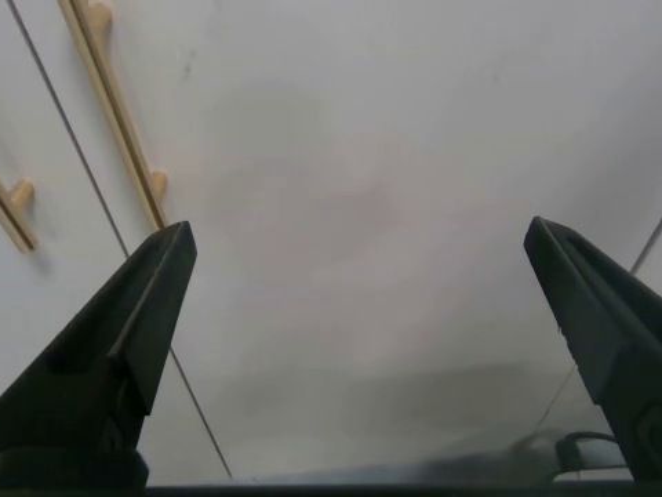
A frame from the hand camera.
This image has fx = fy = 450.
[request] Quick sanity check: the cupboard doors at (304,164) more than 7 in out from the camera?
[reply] Yep
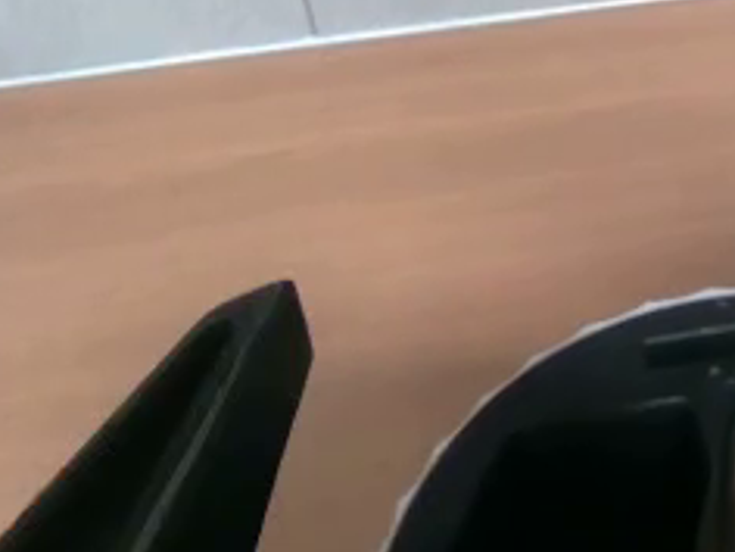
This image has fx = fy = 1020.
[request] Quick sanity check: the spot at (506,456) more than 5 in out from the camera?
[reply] Yep
